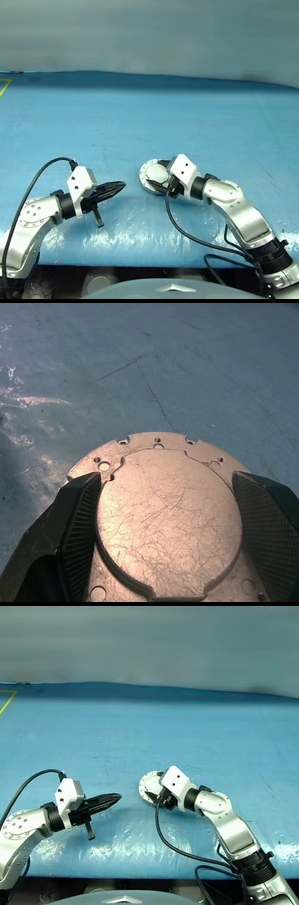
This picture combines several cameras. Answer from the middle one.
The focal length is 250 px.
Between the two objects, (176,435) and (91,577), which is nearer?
(91,577)

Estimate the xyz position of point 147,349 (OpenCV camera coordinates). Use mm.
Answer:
(-2, -101, 240)

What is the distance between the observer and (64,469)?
143mm

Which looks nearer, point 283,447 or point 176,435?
point 176,435

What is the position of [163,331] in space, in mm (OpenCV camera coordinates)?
(14, -131, 266)

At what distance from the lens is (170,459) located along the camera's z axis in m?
0.112

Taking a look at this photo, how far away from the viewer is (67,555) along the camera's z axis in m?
0.065

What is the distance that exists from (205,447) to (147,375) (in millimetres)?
113

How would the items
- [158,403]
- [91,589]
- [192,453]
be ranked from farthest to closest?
[158,403], [192,453], [91,589]

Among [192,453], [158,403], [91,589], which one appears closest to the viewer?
[91,589]

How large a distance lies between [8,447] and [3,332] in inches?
5.89

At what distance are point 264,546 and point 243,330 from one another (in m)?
0.281

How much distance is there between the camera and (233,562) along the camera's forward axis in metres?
0.085

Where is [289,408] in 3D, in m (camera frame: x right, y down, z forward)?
(0.115, -0.036, 0.207)

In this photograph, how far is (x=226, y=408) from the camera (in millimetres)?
197

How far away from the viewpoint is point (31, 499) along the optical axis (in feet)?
0.419

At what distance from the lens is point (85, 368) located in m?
0.208

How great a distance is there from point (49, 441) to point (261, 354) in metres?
0.227

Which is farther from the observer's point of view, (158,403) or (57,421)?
(158,403)

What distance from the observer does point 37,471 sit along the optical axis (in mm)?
139

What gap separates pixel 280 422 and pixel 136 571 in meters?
0.169

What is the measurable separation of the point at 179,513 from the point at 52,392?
14.0cm

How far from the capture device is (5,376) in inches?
7.42
